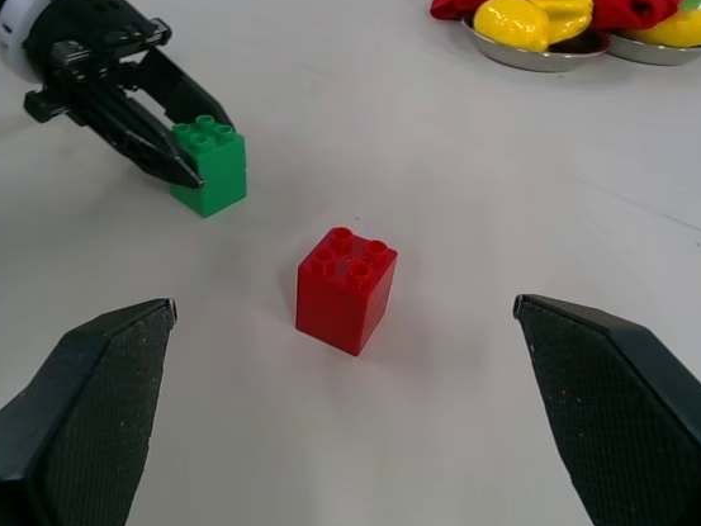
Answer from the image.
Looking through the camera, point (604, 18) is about 50.7 centimetres away.
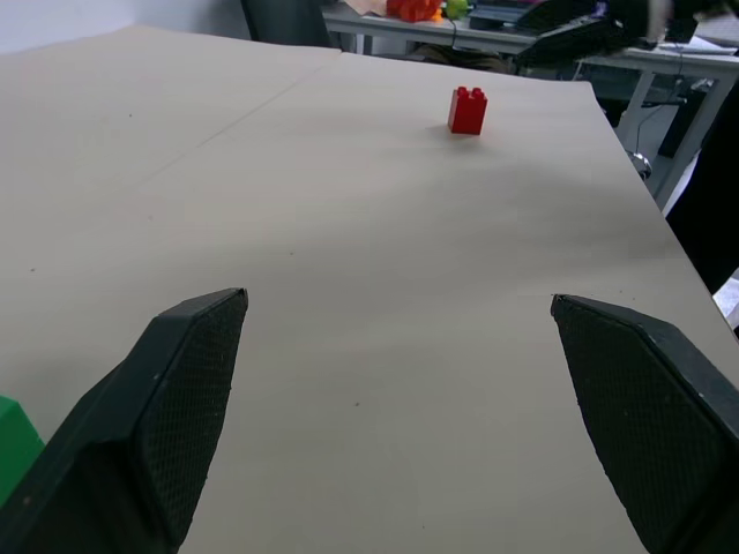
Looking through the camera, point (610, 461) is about 7.8 centimetres away.
